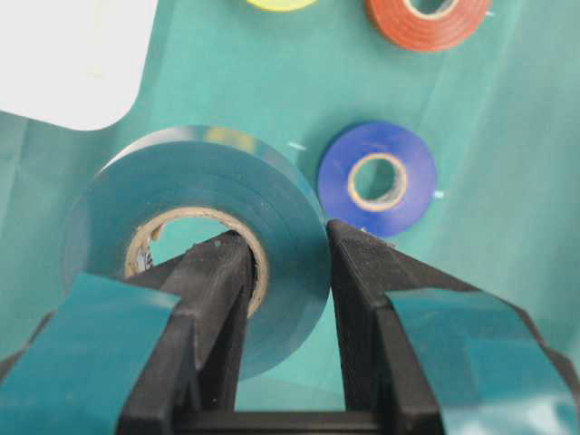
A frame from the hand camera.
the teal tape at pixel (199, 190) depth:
0.122 m
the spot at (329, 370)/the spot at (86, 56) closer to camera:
The spot at (86, 56)
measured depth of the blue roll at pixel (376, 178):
0.385 m
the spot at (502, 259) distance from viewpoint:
0.408 m
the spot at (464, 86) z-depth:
0.375 m
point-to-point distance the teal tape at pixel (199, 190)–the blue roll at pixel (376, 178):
0.275 m
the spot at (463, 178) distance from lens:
0.391 m
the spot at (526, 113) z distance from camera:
0.383 m
